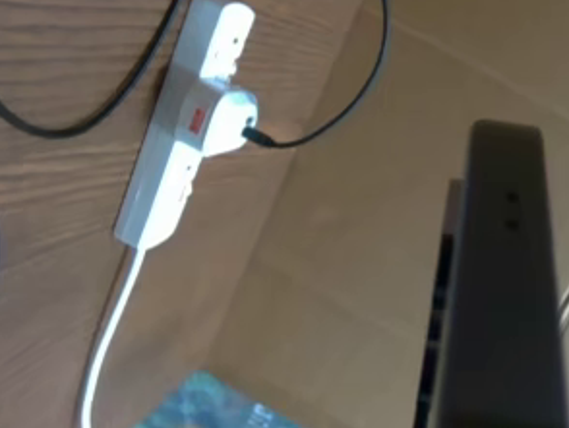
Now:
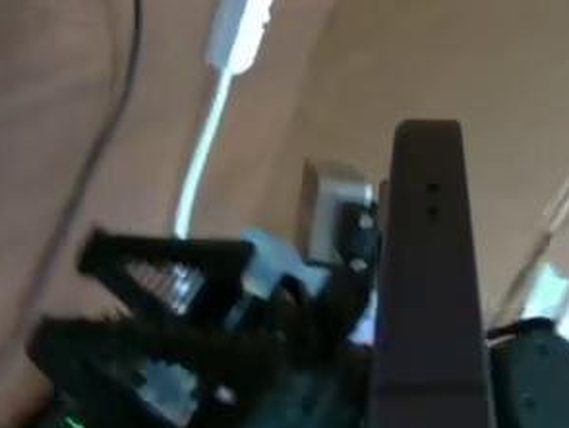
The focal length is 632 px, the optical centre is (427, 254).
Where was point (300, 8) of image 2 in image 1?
[251, 164]
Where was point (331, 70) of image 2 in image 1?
[290, 219]
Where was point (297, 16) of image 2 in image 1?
[246, 172]
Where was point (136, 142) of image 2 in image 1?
[17, 329]
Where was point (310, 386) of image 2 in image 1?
moved
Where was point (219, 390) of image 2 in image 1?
moved
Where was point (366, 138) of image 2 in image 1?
[323, 288]
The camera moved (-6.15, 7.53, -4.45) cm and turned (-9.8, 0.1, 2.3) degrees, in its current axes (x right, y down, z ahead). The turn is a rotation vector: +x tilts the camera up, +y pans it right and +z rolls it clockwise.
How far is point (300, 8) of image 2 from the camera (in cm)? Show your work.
Same point in image 1: (251, 164)
Lens distortion: small
With the camera's turn undone = (251, 164) rotated by (9.8, -0.1, -2.3) degrees = (237, 57)
Disparity in x = 237 - 300 = -63 px
Pixels from centre = 237 - 427 = -190 px
Depth = (focal length * move right - pixels from centre * move ahead) / disparity = (632 * (-6.15) - (-190) * (-4.45)) / (-63) = (-3886.8 - 845.5) / (-63) = -4732.3 / (-63) = 75.1 cm
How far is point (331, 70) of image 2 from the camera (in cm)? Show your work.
Same point in image 1: (290, 219)
Lens distortion: small
With the camera's turn undone = (290, 219) rotated by (9.8, -0.1, -2.3) degrees = (282, 114)
Disparity in x = 282 - 331 = -49 px
Pixels from centre = 282 - 427 = -145 px
Depth = (focal length * move right - pixels from centre * move ahead) / disparity = (632 * (-6.15) - (-145) * (-4.45)) / (-49) = (-3886.8 - 645.25) / (-49) = -4532.05 / (-49) = 92.5 cm
